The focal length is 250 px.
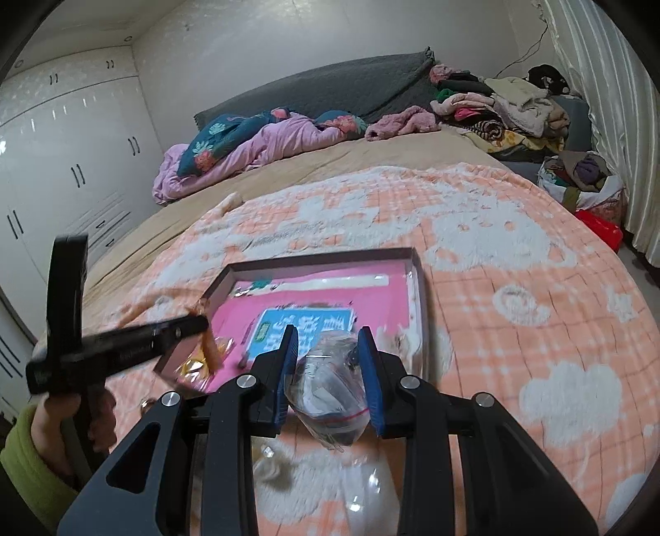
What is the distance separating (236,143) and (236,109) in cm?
83.3

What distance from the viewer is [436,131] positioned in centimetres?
117.3

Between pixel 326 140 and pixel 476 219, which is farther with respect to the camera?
pixel 326 140

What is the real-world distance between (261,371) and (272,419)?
24mm

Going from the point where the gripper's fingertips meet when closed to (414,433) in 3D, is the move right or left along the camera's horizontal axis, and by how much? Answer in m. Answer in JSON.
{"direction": "right", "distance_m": 0.021}

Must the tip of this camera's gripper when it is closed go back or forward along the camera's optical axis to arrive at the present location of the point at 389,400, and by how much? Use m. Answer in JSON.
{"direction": "back", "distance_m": 0.060}

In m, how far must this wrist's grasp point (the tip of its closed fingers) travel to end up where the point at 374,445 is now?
0.13

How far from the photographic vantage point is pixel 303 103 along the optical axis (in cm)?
169.8

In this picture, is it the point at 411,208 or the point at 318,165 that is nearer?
the point at 411,208

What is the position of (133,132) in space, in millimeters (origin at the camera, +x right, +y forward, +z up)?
(-2104, 1824, 1505)

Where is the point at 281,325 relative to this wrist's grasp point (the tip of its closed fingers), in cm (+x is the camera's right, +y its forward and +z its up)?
(-6.0, 18.1, -3.2)

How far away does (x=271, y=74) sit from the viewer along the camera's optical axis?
1712 millimetres

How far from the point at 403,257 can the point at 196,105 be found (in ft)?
8.99

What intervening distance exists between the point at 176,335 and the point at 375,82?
2073 mm

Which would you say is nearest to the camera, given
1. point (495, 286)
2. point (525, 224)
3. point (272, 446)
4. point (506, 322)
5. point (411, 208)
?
point (272, 446)

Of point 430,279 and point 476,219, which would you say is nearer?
point 430,279

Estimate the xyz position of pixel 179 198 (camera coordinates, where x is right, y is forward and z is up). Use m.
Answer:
(-1.003, 1.451, 0.491)

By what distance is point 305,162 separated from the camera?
114.8 cm

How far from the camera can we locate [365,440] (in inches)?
7.19

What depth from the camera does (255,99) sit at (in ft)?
5.76

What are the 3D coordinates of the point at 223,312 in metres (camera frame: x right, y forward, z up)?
(-0.160, 0.364, -0.064)

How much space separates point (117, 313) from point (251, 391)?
0.59 meters

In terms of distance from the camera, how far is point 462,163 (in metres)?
0.63

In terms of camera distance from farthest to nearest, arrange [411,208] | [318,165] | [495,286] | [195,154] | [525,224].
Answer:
[195,154] > [318,165] > [411,208] > [525,224] > [495,286]

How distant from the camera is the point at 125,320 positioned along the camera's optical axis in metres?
0.41

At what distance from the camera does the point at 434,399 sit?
0.06m

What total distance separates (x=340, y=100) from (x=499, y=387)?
6.736ft
